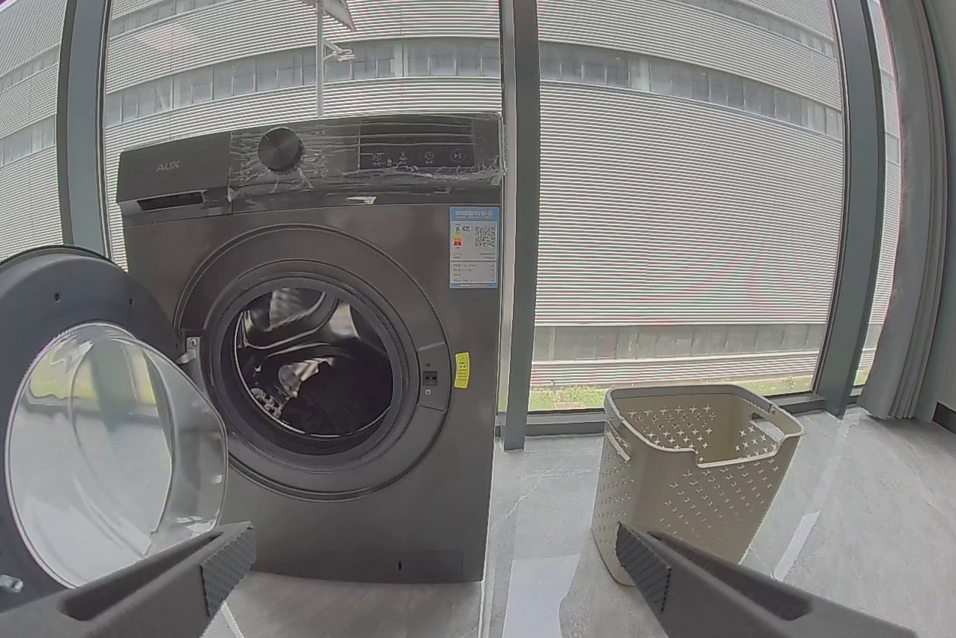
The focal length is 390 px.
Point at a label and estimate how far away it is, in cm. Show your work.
Location: (472, 225)
Endpoints: (475, 206), (475, 287)
Size in the image = 287 - 206 = 81 px
Actual size ~ 10.8 cm
Distance = focal length * actual size / size in the image = 390 * 10.8 / 81 = 52.0 cm
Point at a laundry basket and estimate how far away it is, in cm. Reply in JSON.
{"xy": [696, 458], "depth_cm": 54.1}
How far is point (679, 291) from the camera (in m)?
1.16
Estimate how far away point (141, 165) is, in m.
0.48
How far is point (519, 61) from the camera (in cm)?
87.0
